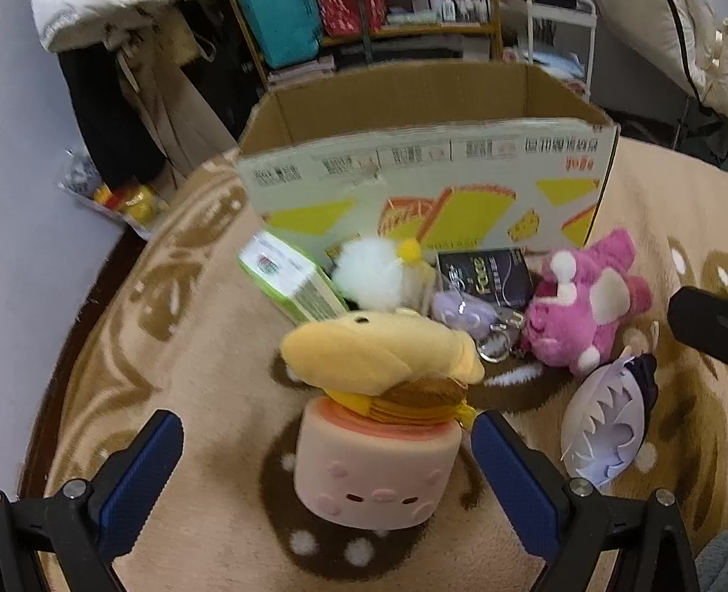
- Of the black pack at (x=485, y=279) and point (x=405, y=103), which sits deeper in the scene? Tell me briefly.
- It would be point (x=405, y=103).
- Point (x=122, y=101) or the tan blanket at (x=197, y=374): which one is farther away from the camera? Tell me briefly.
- Point (x=122, y=101) is the more distant one.
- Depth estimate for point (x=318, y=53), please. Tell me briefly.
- The camera is 785 millimetres from point (x=318, y=53).
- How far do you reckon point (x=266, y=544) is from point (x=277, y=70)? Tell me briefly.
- That's roughly 1015 millimetres.
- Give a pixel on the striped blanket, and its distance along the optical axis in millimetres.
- I can't see the striped blanket here.
